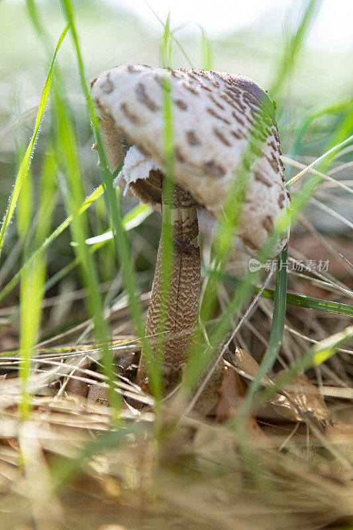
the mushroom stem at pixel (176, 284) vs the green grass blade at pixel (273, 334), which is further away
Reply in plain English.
The mushroom stem is the farther one.
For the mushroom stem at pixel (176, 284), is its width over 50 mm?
no
